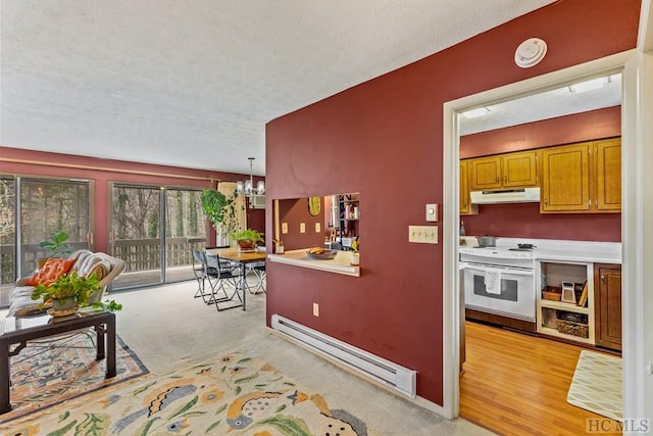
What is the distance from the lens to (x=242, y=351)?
9.87ft

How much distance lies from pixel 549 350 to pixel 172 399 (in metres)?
3.42

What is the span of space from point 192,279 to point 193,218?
1360 mm

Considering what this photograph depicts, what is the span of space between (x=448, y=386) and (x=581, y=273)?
2.55m

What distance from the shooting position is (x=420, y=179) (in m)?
2.16

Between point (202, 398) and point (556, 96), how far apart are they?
13.3 feet

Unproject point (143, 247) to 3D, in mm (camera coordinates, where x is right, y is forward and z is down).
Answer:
(-3713, 6094, 600)

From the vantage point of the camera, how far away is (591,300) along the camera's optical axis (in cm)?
301

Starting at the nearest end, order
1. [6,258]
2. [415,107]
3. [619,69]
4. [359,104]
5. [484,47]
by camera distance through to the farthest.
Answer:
1. [619,69]
2. [484,47]
3. [415,107]
4. [359,104]
5. [6,258]

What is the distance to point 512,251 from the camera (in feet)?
11.5

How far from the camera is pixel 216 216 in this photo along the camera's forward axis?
666 centimetres

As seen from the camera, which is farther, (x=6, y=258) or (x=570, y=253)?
(x=6, y=258)

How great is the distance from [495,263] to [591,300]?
2.96 ft

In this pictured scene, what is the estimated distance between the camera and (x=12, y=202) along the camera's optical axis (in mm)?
4672

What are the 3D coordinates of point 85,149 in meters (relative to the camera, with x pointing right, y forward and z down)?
(-3.81, 4.74, -1.08)

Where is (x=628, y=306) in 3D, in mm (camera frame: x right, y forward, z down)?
(1402, 1397, 413)

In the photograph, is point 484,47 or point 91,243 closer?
point 484,47

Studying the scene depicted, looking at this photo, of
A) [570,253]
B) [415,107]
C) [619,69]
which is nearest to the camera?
[619,69]

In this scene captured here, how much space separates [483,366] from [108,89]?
162 inches

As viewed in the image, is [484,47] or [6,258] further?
[6,258]

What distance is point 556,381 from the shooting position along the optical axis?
242 centimetres

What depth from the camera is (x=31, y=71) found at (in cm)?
228

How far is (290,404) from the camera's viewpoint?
2.14 meters
